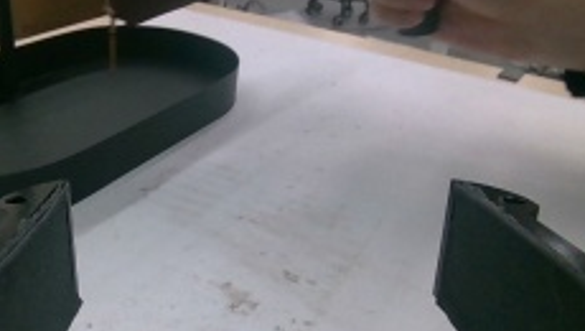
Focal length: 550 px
pixel (494, 123) distance from viewpoint (centimetres) = 47.9
dist pixel (62, 263) to pixel (24, 288) (centimetres) = 1.7
more distant: pixel (446, 324) or pixel (24, 288) = pixel (446, 324)
closer to viewer pixel (204, 255) vs pixel (423, 182) = pixel (204, 255)
pixel (62, 263) z-depth (centimetres) = 9.3
